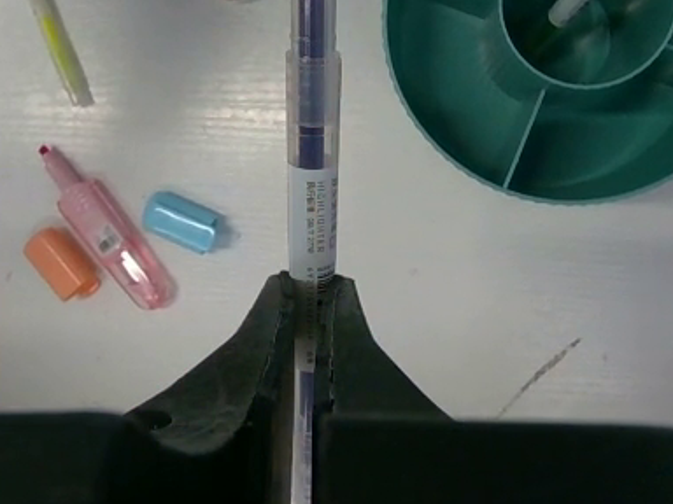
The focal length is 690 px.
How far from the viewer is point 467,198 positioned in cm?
36.7

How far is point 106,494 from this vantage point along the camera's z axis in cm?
3.4

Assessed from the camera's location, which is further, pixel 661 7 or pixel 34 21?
pixel 34 21

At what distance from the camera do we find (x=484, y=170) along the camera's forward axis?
0.314m

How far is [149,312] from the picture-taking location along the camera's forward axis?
40.4 centimetres

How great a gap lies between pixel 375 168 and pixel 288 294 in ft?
0.818

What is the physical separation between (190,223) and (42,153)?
10.0cm

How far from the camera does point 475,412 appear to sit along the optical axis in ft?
1.260

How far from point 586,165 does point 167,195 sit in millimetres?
223

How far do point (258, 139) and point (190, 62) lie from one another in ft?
0.190

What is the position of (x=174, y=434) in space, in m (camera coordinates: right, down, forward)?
(-0.016, 0.018, 0.068)

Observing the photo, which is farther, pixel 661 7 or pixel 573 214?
pixel 573 214

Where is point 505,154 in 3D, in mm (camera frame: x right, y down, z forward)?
(77, -44, 309)

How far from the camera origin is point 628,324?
36.4cm

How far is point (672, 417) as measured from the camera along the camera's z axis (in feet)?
1.209

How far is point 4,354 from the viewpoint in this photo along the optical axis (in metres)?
0.422

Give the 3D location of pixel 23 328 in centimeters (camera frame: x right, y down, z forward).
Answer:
(-18.9, 4.6, 41.7)

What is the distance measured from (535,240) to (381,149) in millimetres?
95

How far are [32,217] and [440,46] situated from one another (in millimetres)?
256

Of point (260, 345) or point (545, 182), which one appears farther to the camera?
point (545, 182)

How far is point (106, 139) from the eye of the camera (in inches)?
15.42

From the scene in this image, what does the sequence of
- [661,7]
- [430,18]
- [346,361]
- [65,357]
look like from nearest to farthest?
[346,361] < [661,7] < [430,18] < [65,357]

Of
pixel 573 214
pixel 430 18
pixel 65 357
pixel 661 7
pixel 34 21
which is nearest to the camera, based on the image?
pixel 661 7
